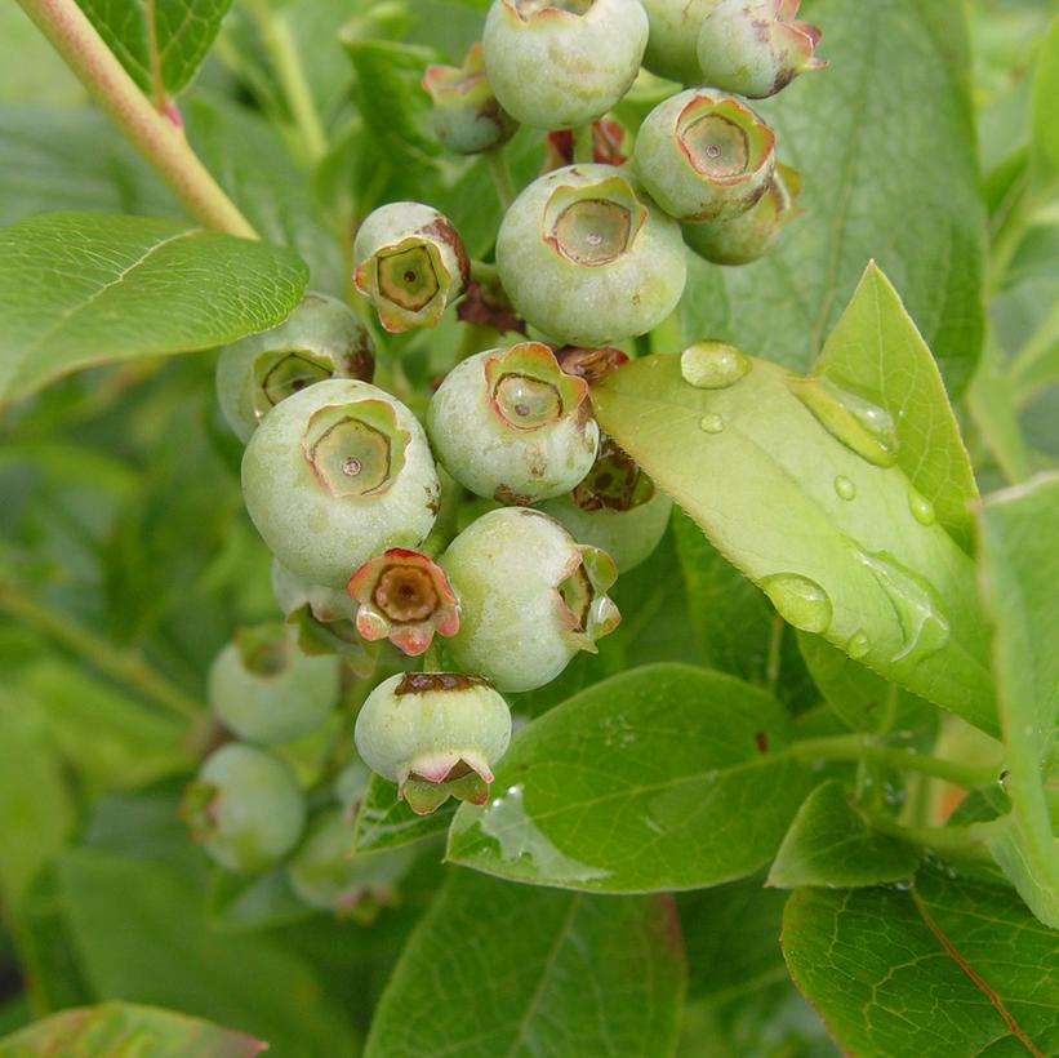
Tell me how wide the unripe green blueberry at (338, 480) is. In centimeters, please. 1 cm
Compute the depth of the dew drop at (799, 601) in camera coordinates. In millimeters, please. 118 mm
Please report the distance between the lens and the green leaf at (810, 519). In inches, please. 5 in
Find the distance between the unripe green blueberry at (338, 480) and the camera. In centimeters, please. 11 cm
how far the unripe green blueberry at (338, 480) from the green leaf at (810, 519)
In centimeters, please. 3 cm
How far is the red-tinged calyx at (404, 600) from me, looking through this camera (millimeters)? 114 mm
